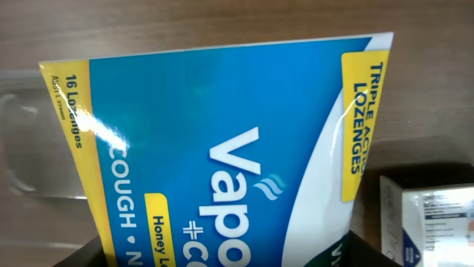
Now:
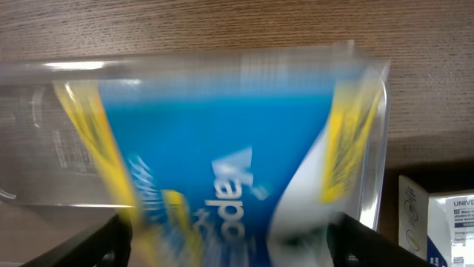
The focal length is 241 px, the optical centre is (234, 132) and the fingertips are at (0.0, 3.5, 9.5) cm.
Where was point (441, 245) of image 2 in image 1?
[415, 235]
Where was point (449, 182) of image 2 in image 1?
[421, 180]
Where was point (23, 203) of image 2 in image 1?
[40, 195]
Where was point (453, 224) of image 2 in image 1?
[424, 216]
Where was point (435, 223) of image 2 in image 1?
[408, 216]
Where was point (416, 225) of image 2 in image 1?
[394, 219]
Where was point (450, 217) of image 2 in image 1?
[421, 210]
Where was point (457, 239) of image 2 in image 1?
[427, 230]
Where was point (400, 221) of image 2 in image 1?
[382, 218]
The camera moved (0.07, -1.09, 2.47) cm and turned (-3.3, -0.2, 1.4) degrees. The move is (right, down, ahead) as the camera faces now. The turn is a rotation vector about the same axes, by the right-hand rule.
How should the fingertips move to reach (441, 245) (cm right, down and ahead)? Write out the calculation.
Same point in image 1: (415, 235)
Lens distortion: small
With the camera's turn undone = (415, 235) rotated by (3.3, 0.2, -1.4) degrees = (415, 215)
Parallax in y = 215 - 245 = -30 px
Pixels from centre = 215 - 132 = 83 px
Depth = (focal length * move down - pixels from centre * move ahead) / parallax = (241 * (-1.09) - 83 * 2.47) / (-30) = (-262.69 - 205.01) / (-30) = -467.7 / (-30) = 15.6 cm
Right of the camera ≈ 13.6 cm
Down from the camera ≈ 7.4 cm
From the fingertips = (right, down, depth) - fingertips = (13.6, 7.4, 15.6) - (0.0, 3.5, 9.5) = (13.6, 3.9, 6.1) cm
Between the fingers? no
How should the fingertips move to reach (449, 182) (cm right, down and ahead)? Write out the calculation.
Same point in image 1: (421, 180)
Lens distortion: small
With the camera's turn undone = (421, 180) rotated by (3.3, 0.2, -1.4) degrees = (422, 161)
Parallax in x = 422 - 449 = -27 px
Pixels from centre = 422 - 234 = 188 px
Depth = (focal length * move right - pixels from centre * move ahead) / parallax = (241 * 0.07 - 188 * 2.47) / (-27) = (16.87 - 464.36) / (-27) = -447.49 / (-27) = 16.6 cm
Right of the camera ≈ 15.0 cm
Down from the camera ≈ 3.5 cm
From the fingertips = (right, down, depth) - fingertips = (15.0, 3.5, 16.6) - (0.0, 3.5, 9.5) = (15.0, 0.0, 7.1) cm
Between the fingers? no
